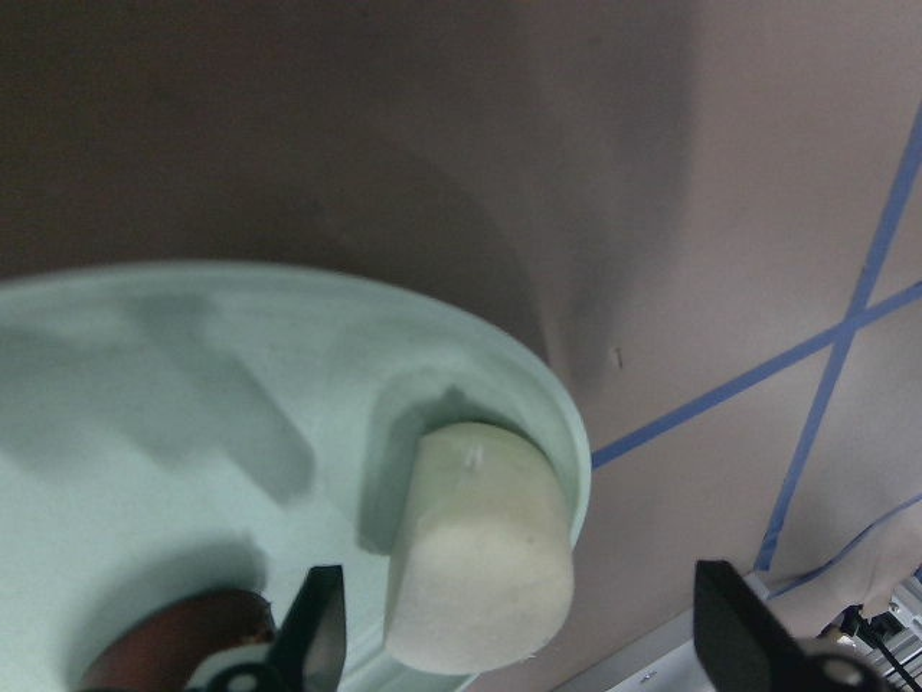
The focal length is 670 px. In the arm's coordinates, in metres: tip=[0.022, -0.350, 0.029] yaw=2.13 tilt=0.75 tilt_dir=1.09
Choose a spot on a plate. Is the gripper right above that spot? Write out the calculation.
Plate: at (212, 424)
Going straight down, the gripper lands at: (516, 587)
Error right in the image ≈ -0.052 m
Error up in the image ≈ 0.053 m
Image right, in the arm's axes = (cos(yaw), sin(yaw)) = (cos(2.13), sin(2.13)) = (-0.531, 0.848)
Image up, in the arm's axes = (-sin(yaw), cos(yaw)) = (-0.848, -0.531)
Move = error right * image right + error up * image up = -0.052 * (-0.531, 0.848) + 0.053 * (-0.848, -0.531) = (-0.017, -0.072) m
Goal = tip + move = (0.022, -0.350) + (-0.017, -0.072) = (0.005, -0.422) m
Distance to move = sqrt((-0.017)^2 + (-0.072)^2) = 0.074 m
Lined up (within 0.02 m)? 0.074 >= 0.02, so no
